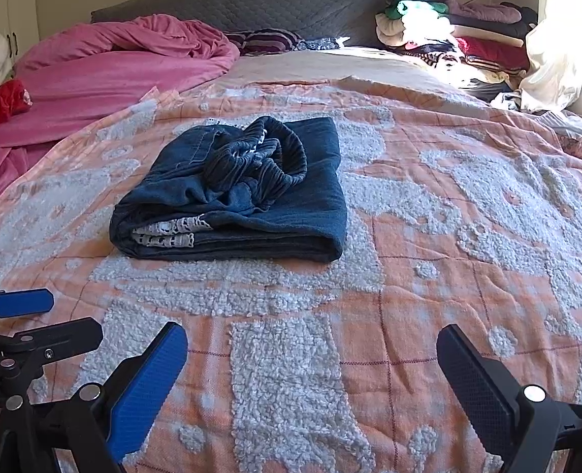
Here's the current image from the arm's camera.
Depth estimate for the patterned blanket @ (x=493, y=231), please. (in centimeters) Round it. Approximately 23 centimeters.
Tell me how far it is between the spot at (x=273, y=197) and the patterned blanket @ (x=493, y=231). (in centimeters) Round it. Approximately 20 centimeters.
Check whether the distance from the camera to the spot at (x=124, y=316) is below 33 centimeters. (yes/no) Yes.
